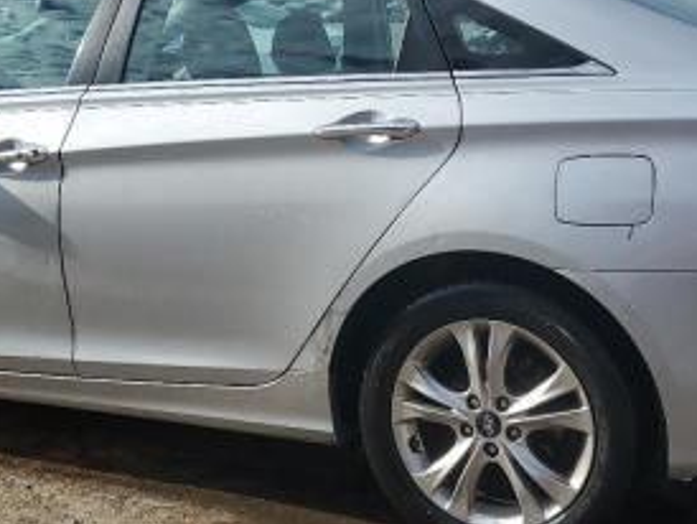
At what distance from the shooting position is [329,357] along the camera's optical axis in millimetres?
3658

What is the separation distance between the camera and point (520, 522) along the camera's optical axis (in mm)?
3480

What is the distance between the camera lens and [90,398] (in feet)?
13.4

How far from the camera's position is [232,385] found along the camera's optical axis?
3829 mm

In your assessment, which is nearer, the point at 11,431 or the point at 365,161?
the point at 365,161

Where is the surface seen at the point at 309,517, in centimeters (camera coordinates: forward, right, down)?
(394, -11, 71)

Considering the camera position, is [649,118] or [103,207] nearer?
[649,118]

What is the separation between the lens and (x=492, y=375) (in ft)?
11.3

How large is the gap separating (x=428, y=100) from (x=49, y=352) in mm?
1404

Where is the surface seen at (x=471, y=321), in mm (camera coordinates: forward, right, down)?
(3427, 299, 145)

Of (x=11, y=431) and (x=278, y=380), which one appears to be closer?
(x=278, y=380)

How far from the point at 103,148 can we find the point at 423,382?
115cm

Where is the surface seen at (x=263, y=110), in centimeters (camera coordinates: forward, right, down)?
(370, -23, -40)

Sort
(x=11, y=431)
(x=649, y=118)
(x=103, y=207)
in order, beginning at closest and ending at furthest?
(x=649, y=118), (x=103, y=207), (x=11, y=431)

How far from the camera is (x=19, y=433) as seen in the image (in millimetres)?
4660

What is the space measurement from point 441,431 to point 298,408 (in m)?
0.41

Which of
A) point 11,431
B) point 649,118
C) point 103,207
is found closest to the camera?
point 649,118

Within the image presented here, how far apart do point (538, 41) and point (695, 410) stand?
0.97m

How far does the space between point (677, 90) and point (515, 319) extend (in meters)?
0.65

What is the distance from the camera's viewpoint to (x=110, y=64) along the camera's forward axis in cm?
405

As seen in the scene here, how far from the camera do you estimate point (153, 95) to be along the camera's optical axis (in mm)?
3921

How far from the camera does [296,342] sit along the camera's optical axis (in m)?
3.69

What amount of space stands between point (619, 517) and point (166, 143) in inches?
60.9
